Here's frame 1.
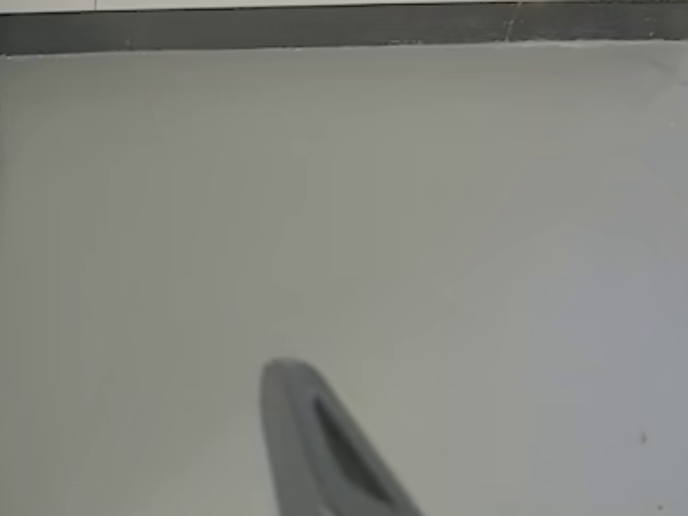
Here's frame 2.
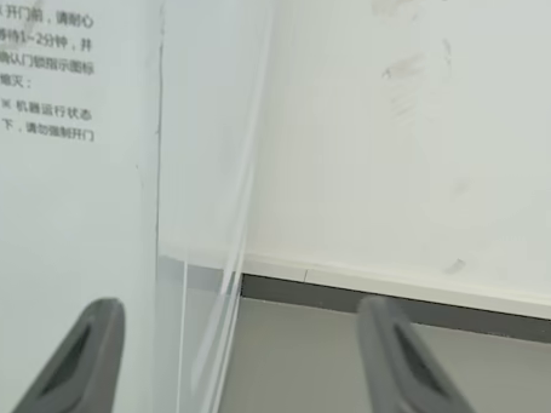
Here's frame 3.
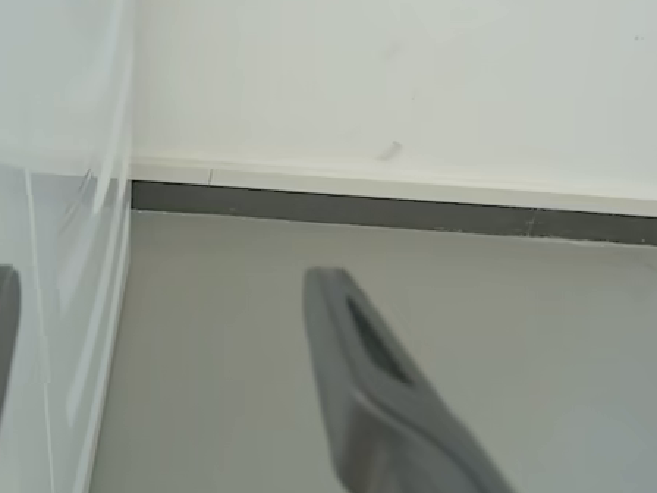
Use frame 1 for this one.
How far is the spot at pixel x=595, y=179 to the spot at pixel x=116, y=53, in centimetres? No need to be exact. 46 centimetres
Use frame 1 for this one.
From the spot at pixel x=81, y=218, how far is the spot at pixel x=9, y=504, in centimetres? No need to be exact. 27 centimetres
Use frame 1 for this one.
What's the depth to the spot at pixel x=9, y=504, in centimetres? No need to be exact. 50 centimetres
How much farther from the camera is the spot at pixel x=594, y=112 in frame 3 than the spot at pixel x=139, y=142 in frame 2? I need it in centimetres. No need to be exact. 73 centimetres
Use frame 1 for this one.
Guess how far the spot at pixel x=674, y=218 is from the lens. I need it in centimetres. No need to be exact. 81 centimetres
